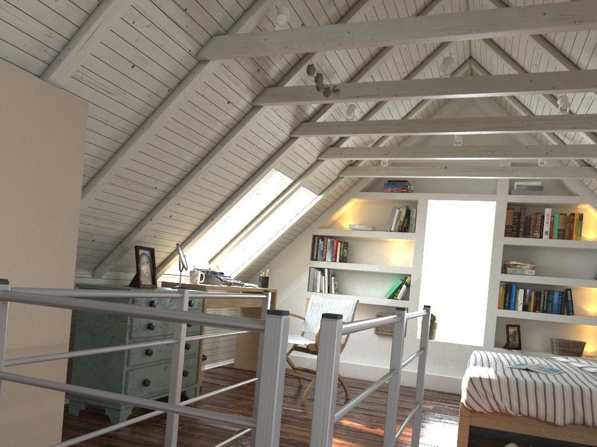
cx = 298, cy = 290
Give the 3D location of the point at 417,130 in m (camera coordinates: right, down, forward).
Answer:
(0.74, -1.00, 3.19)

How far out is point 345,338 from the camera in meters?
4.02

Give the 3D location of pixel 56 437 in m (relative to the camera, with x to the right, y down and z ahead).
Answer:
(-1.00, 0.61, 2.11)

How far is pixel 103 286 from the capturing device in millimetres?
2899

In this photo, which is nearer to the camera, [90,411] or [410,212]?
[90,411]

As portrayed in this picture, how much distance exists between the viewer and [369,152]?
390 centimetres

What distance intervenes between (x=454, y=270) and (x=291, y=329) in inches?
68.8

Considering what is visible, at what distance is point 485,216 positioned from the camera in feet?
16.2

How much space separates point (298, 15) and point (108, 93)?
1037mm

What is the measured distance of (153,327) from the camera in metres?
3.01

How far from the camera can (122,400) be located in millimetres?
967

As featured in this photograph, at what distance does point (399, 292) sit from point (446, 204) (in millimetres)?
973

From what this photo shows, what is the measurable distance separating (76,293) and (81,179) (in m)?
0.91

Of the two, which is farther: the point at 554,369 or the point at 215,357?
the point at 215,357

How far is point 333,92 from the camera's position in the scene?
2.70 m

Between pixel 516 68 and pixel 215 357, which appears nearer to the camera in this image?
pixel 516 68

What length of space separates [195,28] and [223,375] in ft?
9.91

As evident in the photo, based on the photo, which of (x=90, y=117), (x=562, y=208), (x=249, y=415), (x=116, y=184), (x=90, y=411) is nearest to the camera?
(x=90, y=117)

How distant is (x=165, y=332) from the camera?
318cm

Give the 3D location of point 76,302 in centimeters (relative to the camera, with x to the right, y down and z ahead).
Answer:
(-44, 3, 101)

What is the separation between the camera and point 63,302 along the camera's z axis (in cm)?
102

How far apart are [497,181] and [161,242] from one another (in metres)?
3.17

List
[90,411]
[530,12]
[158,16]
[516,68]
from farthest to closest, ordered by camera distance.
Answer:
1. [516,68]
2. [90,411]
3. [158,16]
4. [530,12]
